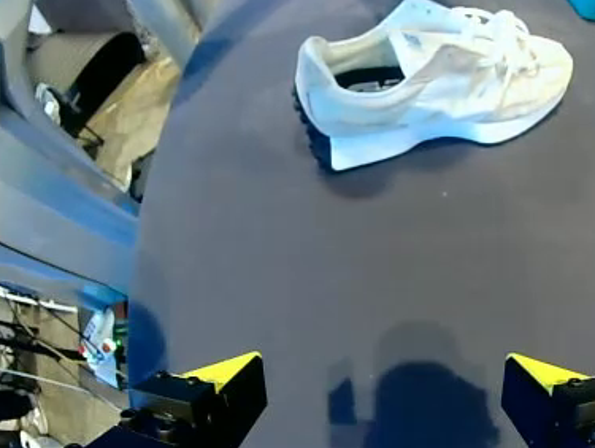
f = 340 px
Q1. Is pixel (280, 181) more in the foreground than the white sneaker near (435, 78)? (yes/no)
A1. No

